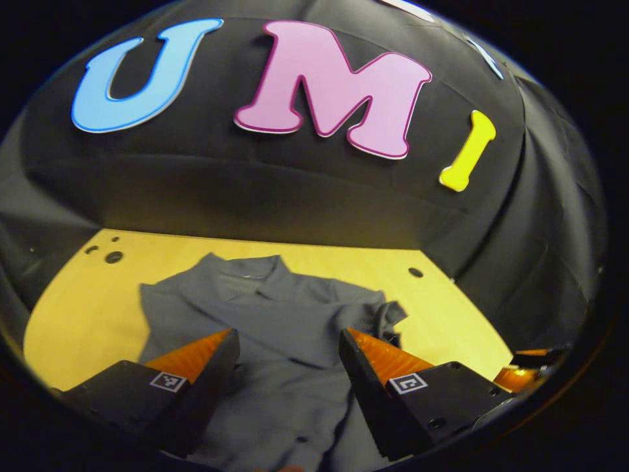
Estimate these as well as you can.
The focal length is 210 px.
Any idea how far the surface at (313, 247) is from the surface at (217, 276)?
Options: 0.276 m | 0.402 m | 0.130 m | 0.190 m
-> 0.276 m
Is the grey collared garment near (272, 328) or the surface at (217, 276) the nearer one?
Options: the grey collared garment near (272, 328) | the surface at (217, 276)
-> the grey collared garment near (272, 328)
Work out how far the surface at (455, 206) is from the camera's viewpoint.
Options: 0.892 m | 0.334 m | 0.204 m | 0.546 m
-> 0.546 m
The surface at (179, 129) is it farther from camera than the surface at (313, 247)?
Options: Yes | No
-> No
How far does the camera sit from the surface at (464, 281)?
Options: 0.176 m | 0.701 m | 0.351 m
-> 0.701 m
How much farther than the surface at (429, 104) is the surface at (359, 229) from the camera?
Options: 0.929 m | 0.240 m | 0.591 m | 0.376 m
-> 0.240 m
